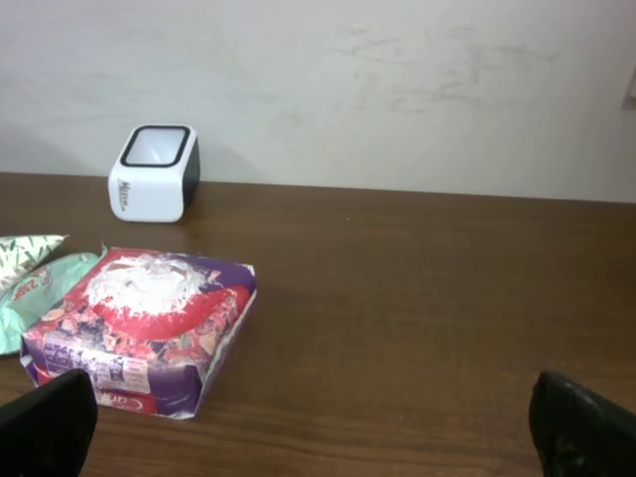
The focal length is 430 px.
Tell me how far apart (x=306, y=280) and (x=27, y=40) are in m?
0.510

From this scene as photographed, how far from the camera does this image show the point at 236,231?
1.682ft

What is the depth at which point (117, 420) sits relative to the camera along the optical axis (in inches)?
11.10

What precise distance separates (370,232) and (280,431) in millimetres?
286

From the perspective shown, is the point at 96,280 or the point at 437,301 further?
the point at 437,301

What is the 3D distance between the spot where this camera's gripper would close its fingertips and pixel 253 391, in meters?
0.230

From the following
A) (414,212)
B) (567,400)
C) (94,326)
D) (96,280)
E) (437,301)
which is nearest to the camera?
(567,400)

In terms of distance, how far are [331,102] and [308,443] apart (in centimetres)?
43.5

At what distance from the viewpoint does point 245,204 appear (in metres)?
0.576

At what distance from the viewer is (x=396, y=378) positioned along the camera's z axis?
1.058 feet

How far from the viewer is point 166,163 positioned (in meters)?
0.514

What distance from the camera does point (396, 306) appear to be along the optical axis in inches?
15.62

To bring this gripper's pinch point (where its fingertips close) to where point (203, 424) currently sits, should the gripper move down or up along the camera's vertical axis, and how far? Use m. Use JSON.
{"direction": "down", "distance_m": 0.089}

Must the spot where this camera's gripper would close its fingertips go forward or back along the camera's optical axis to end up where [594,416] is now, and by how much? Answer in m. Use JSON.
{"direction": "back", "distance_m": 0.020}

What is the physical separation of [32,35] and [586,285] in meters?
0.738

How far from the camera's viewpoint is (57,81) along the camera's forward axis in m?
0.589

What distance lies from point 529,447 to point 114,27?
2.080 ft

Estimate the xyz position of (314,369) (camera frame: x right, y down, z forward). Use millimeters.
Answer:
(-3, 100, 329)

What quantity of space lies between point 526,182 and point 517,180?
0.043ft

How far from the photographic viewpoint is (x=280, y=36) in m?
0.540

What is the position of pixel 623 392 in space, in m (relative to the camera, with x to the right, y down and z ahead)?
(0.223, 0.113, 0.318)

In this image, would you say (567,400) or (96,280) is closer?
(567,400)

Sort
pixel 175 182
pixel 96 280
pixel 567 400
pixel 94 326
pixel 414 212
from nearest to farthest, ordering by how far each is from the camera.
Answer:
1. pixel 567 400
2. pixel 94 326
3. pixel 96 280
4. pixel 175 182
5. pixel 414 212

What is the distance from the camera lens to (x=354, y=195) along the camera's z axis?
0.611 meters

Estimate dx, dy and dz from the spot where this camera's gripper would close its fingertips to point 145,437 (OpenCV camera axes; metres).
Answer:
(-0.108, 0.094, 0.177)

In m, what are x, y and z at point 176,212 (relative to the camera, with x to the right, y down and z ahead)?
(-0.172, -0.032, 0.518)
